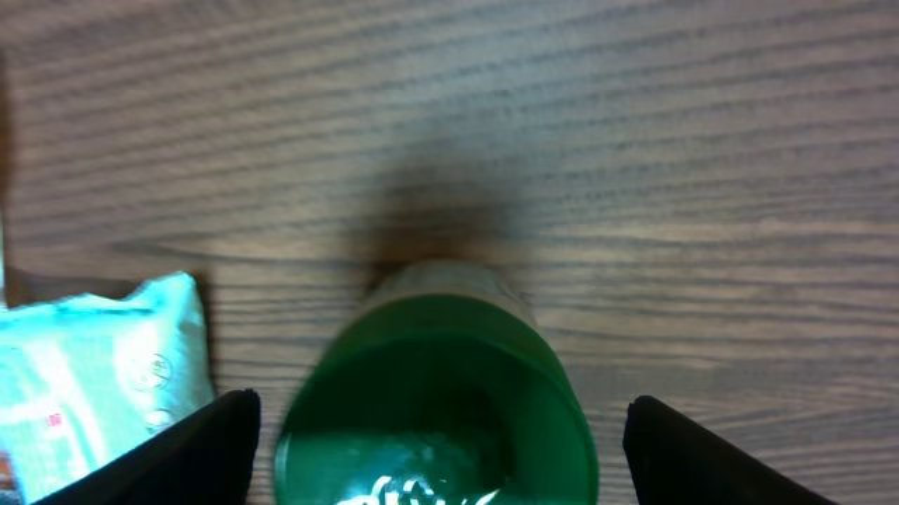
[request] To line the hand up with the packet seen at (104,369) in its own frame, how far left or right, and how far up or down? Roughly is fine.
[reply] 0.11 metres to the left and 0.03 metres down
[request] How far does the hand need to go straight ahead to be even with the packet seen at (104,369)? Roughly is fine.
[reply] about 0.05 metres
